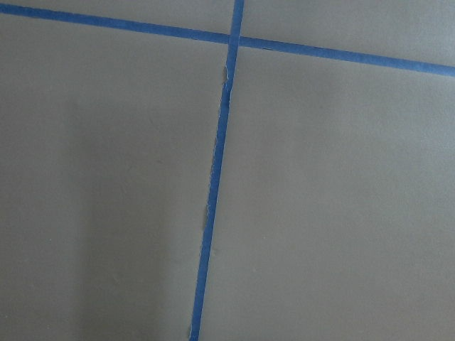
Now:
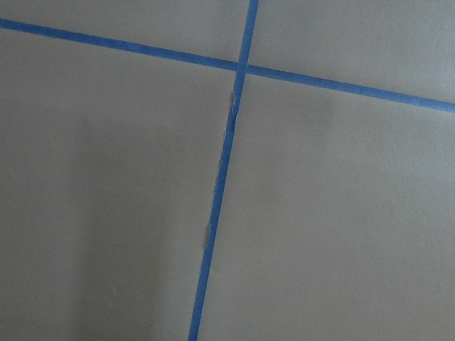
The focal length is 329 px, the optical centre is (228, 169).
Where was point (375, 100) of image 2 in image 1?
[375, 68]
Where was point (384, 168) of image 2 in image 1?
[387, 139]
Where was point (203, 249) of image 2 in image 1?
[203, 231]
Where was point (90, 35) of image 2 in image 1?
[74, 13]
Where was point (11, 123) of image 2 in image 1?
out of view
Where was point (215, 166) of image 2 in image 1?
[210, 145]
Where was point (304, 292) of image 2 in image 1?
[308, 270]
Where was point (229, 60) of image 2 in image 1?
[220, 33]
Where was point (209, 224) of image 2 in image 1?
[207, 204]
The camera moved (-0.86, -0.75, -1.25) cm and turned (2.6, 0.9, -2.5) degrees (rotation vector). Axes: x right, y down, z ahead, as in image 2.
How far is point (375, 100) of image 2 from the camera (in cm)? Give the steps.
Same point in image 1: (375, 68)
Lens distortion: small
With the camera's turn undone = (375, 68) rotated by (-2.6, -0.9, 2.5) degrees = (371, 91)
Disparity in y = 91 - 100 = -9 px, too small to triangulate
Depth ≈ 37.2 cm
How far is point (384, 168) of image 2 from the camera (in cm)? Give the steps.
Same point in image 1: (387, 139)
Lens distortion: small
With the camera's turn undone = (387, 139) rotated by (-2.6, -0.9, 2.5) degrees = (381, 161)
Disparity in y = 161 - 168 = -7 px, too small to triangulate
Depth ≈ 37.3 cm
